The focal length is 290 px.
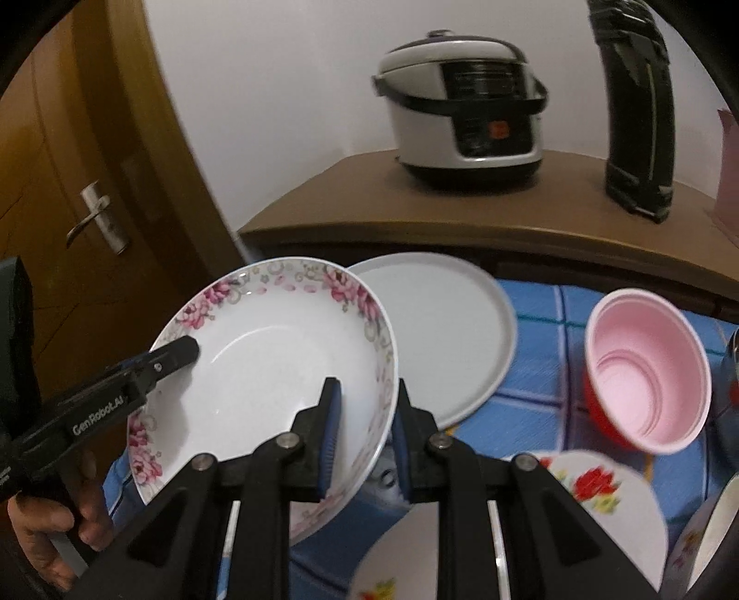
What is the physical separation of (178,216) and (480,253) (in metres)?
0.391

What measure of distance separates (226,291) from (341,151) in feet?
1.962

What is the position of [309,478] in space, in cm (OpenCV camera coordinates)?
(-1.4, 4.4, 6.7)

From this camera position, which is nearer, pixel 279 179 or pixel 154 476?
pixel 154 476

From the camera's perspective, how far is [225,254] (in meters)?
0.400

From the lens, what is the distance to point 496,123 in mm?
229

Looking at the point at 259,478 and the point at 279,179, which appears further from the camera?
the point at 279,179

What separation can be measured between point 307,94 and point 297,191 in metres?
0.253

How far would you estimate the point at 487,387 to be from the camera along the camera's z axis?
17.2 cm

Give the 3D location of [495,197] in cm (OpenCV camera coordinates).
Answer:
(16.1, -14.2, 29.0)

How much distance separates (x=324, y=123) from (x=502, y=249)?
0.533 metres

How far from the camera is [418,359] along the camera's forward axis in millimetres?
213

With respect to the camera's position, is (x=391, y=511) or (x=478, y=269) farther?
(x=478, y=269)

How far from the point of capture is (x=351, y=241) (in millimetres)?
341

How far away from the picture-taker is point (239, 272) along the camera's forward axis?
0.182 meters

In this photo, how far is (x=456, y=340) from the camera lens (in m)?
0.216

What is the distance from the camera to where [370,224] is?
1.018 feet

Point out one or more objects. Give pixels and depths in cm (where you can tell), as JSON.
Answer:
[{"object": "brown cabinet", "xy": [462, 213], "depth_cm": 27.7}, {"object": "plain white plate", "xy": [448, 333], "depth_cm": 22.4}, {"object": "metal handle", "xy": [99, 209]}, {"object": "black thermos", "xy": [640, 116]}, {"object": "white rice cooker", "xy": [462, 106], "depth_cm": 22.3}]
